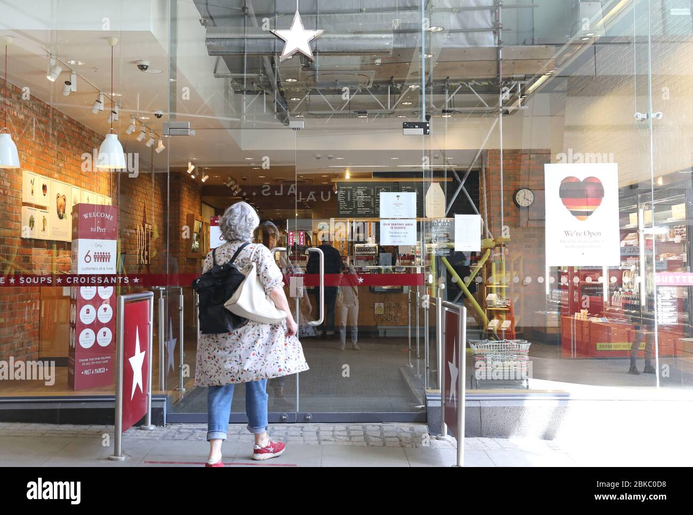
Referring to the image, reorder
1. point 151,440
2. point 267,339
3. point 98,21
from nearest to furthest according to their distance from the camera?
point 267,339 < point 151,440 < point 98,21

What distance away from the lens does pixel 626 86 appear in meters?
4.86

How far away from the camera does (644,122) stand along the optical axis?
4766 mm

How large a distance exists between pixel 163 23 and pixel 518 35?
3088mm

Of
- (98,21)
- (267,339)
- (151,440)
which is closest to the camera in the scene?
(267,339)

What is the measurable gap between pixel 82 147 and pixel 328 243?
2624mm

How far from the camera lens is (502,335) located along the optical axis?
467 centimetres

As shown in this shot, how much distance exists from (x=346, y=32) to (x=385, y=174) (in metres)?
1.42

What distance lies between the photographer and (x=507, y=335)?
15.4 ft

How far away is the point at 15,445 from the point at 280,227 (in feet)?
7.95

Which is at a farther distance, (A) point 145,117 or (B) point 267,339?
(A) point 145,117

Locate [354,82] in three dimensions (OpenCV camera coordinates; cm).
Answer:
(8, -180, 557)

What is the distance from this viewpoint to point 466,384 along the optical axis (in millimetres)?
4238

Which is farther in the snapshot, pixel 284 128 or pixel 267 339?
pixel 284 128

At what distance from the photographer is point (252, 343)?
307 centimetres

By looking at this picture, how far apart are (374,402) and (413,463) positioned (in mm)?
1124

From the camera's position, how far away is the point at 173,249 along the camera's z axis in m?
4.41

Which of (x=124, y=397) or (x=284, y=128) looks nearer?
(x=124, y=397)

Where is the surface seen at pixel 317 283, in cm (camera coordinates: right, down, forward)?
(-24, 22, 446)

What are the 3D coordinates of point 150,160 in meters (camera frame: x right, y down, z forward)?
(-1.69, -0.84, 4.68)

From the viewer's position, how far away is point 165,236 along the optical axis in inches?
174

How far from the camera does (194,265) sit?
14.8 ft

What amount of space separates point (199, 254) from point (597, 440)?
337 cm
